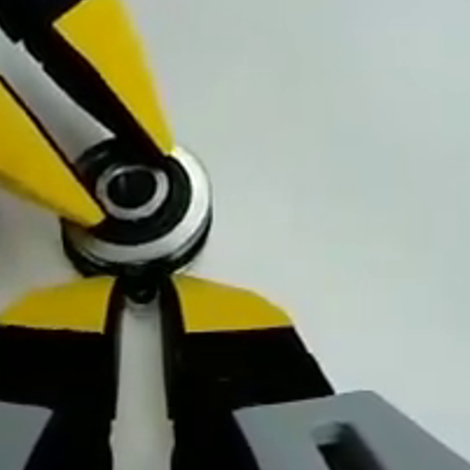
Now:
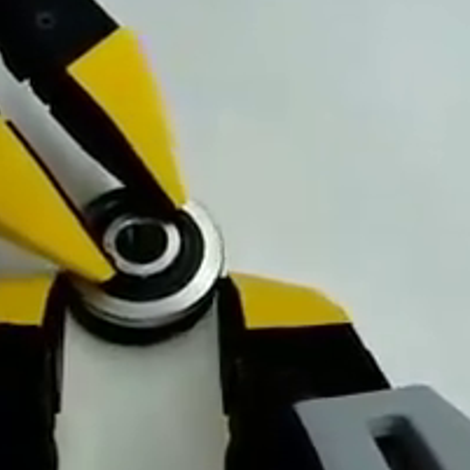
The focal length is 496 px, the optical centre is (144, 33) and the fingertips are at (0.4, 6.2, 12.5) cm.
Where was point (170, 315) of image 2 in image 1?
[158, 257]
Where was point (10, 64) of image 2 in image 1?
[5, 27]
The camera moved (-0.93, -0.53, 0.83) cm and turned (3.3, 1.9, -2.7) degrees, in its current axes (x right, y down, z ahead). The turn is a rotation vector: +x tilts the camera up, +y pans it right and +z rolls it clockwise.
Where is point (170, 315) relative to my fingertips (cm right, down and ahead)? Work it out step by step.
Same point in image 1: (158, 257)
Lens distortion: noticeable, but triangulation still works here
Corrected for the turn = (158, 257) rotated by (-3.3, -1.9, 2.7) degrees = (130, 292)
Shift in x = 130 − 170 = -40 px
Pixels from centre = 130 − 144 = -14 px
Depth = (focal length × move right − pixels from centre × move ahead) / shift = (496 × (-0.93) − (-14) × 0.83) / (-40) = (-461.28 − (-11.62)) / (-40) = -449.66 / (-40) = 11.2 cm
Right of the camera ≈ 0.7 cm
Down from the camera ≈ 7.2 cm
Offset = (right, down, depth) − fingertips = (0.7, 7.2, 11.2) − (0.4, 6.2, 12.5) = (0.3, 1.0, -1.3) cm
Between the fingers? maybe
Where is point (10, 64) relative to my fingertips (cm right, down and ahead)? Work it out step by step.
Same point in image 1: (5, 27)
Lens distortion: small
Corrected for the turn = (5, 27) rotated by (-3.3, -1.9, 2.7) degrees = (-13, 49)
Shift in x = -13 − 10 = -23 px
Pixels from centre = -13 − 144 = -157 px
Depth = (focal length × move right − pixels from centre × move ahead) / shift = (496 × (-0.93) − (-157) × 0.83) / (-23) = (-461.28 − (-130.31)) / (-23) = -330.97 / (-23) = 14.4 cm
Right of the camera = (x − centre x) × depth / focal length = (10 − 144) × 14.4 / 496 = -3.9 cm
Down from the camera = (y − centre y) × depth / focal length = (64 − 33) × 14.4 / 496 = 0.9 cm
Offset = (right, down, depth) − fingertips = (-3.9, 0.9, 14.4) − (0.4, 6.2, 12.5) = (-4.3, -5.3, 1.9) cm
Between the fingers? no
